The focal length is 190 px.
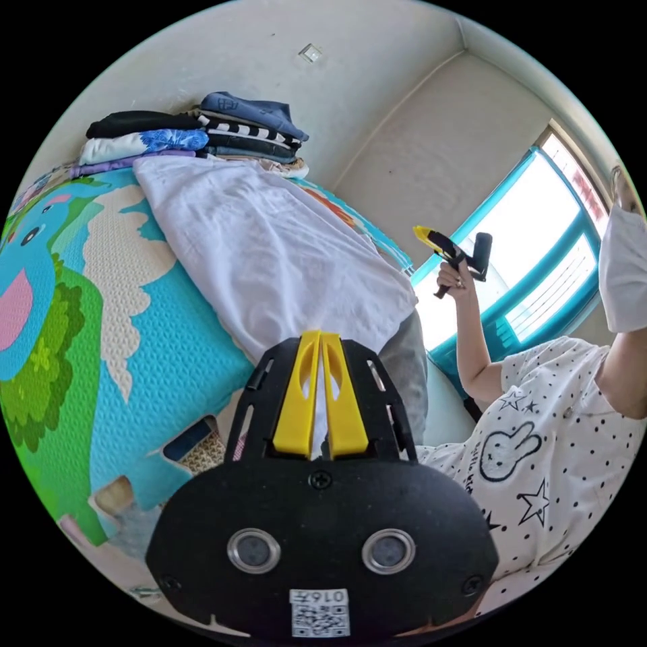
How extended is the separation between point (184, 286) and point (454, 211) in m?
1.881

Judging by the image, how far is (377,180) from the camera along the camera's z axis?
1.400 meters

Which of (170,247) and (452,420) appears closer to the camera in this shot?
(170,247)

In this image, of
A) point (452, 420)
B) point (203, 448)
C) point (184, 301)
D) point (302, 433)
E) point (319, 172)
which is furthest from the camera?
point (452, 420)

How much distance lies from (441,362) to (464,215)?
63.38 inches

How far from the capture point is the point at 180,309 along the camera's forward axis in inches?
5.42

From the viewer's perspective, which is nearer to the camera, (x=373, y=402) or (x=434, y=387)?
(x=373, y=402)

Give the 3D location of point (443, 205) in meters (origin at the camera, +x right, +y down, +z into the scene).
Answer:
(0.996, -1.054, 1.233)

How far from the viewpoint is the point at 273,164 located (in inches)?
21.88

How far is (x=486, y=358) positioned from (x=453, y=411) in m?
1.862

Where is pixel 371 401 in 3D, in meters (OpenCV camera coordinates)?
(0.019, 0.031, 0.076)

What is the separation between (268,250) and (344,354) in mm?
181

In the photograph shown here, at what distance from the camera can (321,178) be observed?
4.585ft

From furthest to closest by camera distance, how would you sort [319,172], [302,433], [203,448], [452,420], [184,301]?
[452,420]
[319,172]
[184,301]
[203,448]
[302,433]

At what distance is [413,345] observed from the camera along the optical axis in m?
0.412

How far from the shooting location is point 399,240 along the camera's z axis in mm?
1529

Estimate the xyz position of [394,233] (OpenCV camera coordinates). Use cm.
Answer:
(60.8, -86.5, 152.7)

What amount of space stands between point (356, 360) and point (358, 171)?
80.95 inches

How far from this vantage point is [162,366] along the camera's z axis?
106 mm

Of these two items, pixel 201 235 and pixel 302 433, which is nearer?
pixel 302 433

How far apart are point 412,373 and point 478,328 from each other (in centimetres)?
19.9

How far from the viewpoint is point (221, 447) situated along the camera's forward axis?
0.402ft

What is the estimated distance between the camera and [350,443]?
6.1cm
